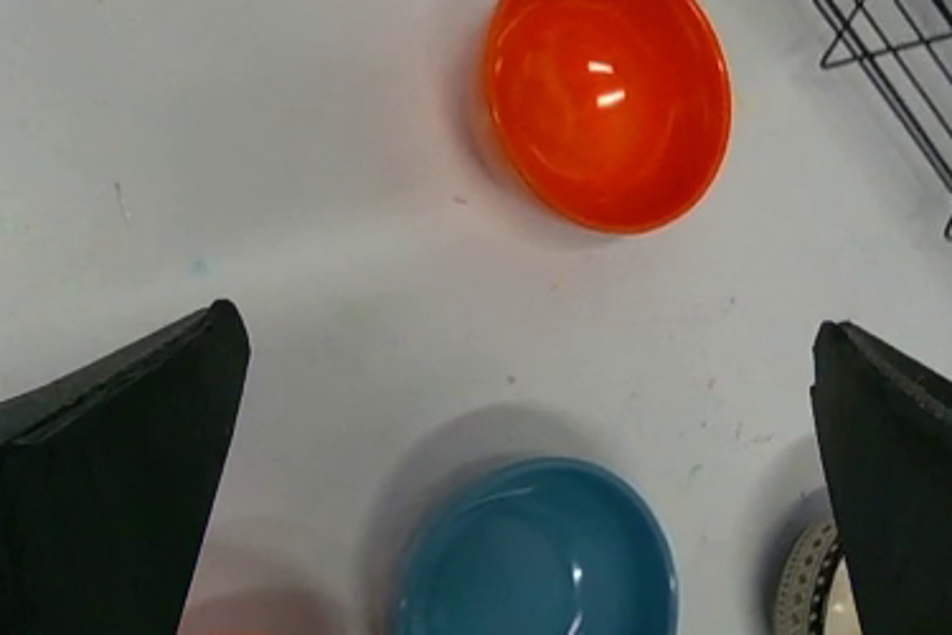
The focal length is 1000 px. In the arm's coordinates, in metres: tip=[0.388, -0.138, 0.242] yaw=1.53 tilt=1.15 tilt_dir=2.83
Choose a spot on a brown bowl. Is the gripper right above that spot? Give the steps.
Brown bowl: pixel (828, 608)
Spot straight below the gripper: (203, 374)
Offset right in the picture ≈ 0.243 m
Offset up in the picture ≈ -0.089 m
Picture right, in the arm's axes = (cos(yaw), sin(yaw)) = (cos(1.53), sin(1.53)) = (0.041, 0.999)
Picture up, in the arm's axes = (-sin(yaw), cos(yaw)) = (-0.999, 0.041)
Move = offset right * picture right + offset up * picture up = 0.243 * (0.041, 0.999) + (-0.089) * (-0.999, 0.041) = (0.099, 0.239) m
Target = tip + move = (0.388, -0.138) + (0.099, 0.239) = (0.487, 0.101) m
Length of the move = sqrt(0.099^2 + 0.239^2) = 0.259 m
Lined up (within 0.02 m)? 0.259 >= 0.02, so no
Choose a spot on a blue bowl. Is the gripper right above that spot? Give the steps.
Blue bowl: pixel (531, 621)
Spot straight below the gripper: (203, 374)
Offset right in the picture ≈ 0.131 m
Offset up in the picture ≈ -0.093 m
Picture right, in the arm's axes = (cos(yaw), sin(yaw)) = (cos(1.53), sin(1.53)) = (0.041, 0.999)
Picture up, in the arm's axes = (-sin(yaw), cos(yaw)) = (-0.999, 0.041)
Move = offset right * picture right + offset up * picture up = 0.131 * (0.041, 0.999) + (-0.093) * (-0.999, 0.041) = (0.098, 0.127) m
Target = tip + move = (0.388, -0.138) + (0.098, 0.127) = (0.486, -0.011) m
Length of the move = sqrt(0.098^2 + 0.127^2) = 0.160 m
Lined up (within 0.02 m)? 0.160 >= 0.02, so no
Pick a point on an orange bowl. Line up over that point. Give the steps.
Orange bowl: pixel (608, 87)
Spot straight below the gripper: (203, 374)
Offset right in the picture ≈ 0.144 m
Offset up in the picture ≈ 0.121 m
Picture right, in the arm's axes = (cos(yaw), sin(yaw)) = (cos(1.53), sin(1.53)) = (0.041, 0.999)
Picture up, in the arm's axes = (-sin(yaw), cos(yaw)) = (-0.999, 0.041)
Move = offset right * picture right + offset up * picture up = 0.144 * (0.041, 0.999) + 0.121 * (-0.999, 0.041) = (-0.115, 0.149) m
Target = tip + move = (0.388, -0.138) + (-0.115, 0.149) = (0.273, 0.011) m
Length of the move = sqrt((-0.115)^2 + 0.149^2) = 0.188 m
Lined up before moving (within 0.02 m)? 0.188 >= 0.02, so no
